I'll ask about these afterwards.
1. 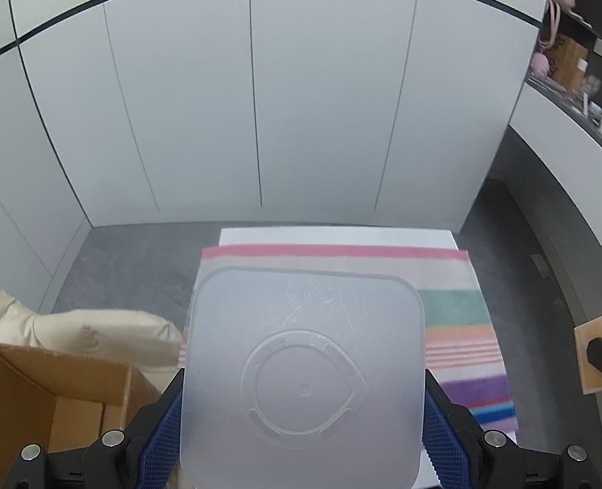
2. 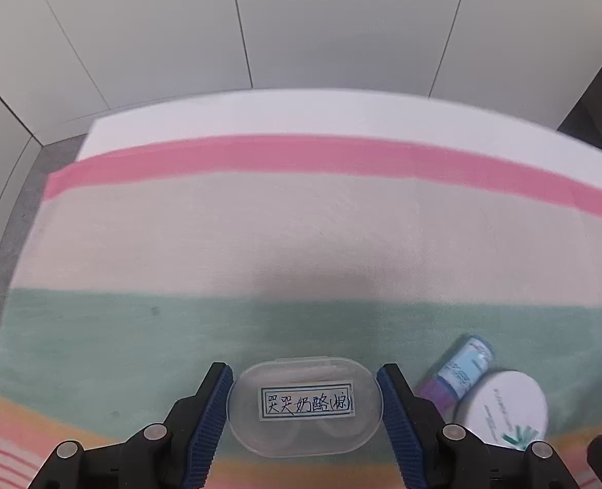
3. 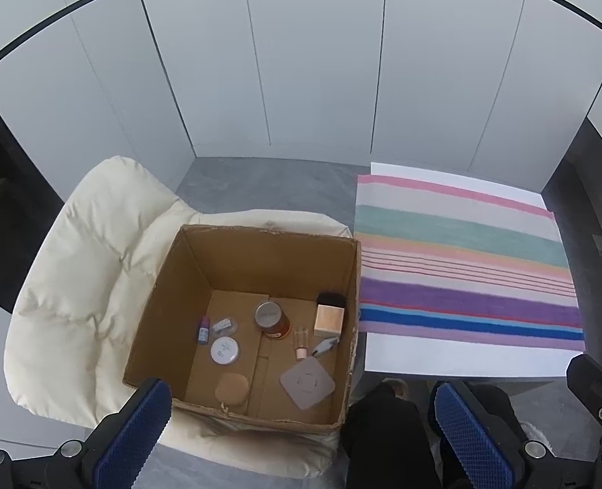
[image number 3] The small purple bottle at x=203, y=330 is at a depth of six hundred seven millimetres.
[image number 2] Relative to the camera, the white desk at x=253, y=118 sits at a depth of two hundred ten millimetres.
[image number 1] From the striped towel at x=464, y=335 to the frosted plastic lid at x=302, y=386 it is five hundred fifty-seven millimetres.
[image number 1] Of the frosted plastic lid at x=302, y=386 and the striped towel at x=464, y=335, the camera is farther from the striped towel.
